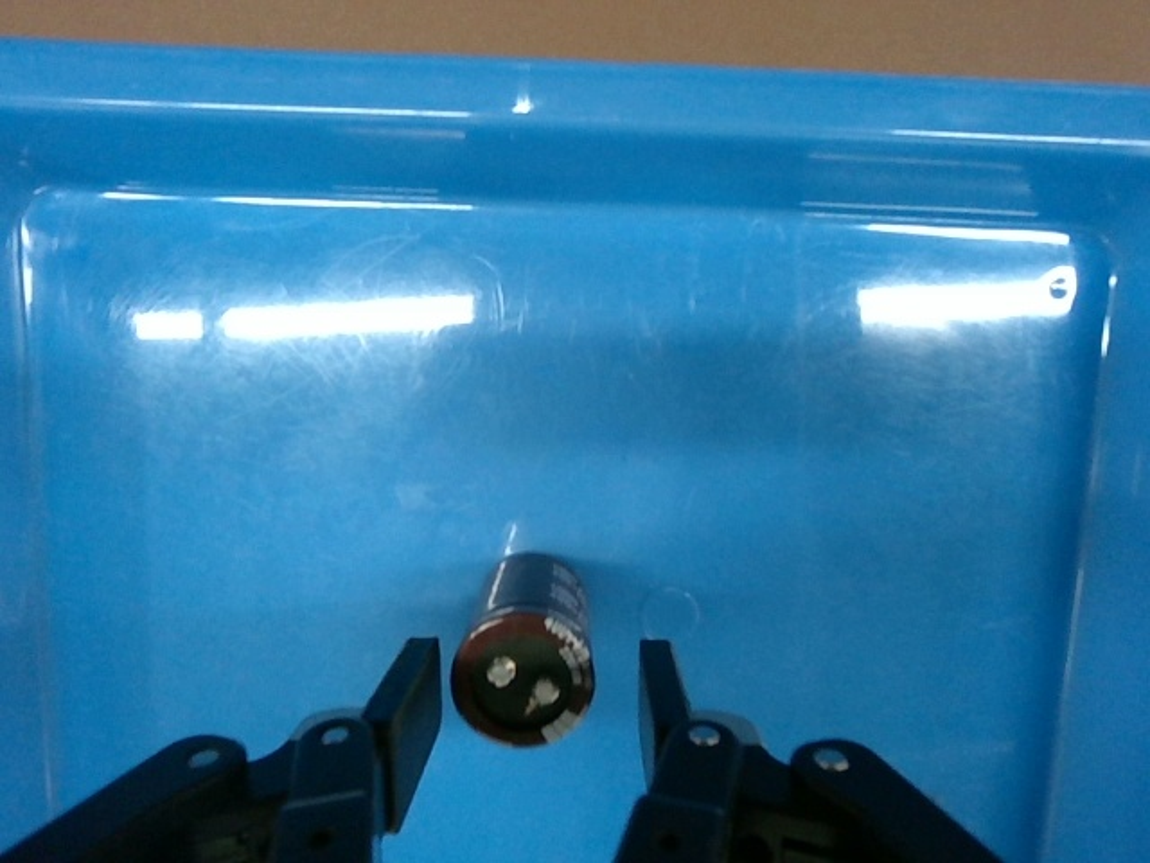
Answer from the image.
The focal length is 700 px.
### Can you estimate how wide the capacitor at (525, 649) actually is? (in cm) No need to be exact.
about 3 cm

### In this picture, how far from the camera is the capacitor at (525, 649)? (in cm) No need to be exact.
about 14 cm

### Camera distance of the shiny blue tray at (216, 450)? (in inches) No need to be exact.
about 7 in

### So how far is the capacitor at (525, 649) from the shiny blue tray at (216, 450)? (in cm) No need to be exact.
about 10 cm

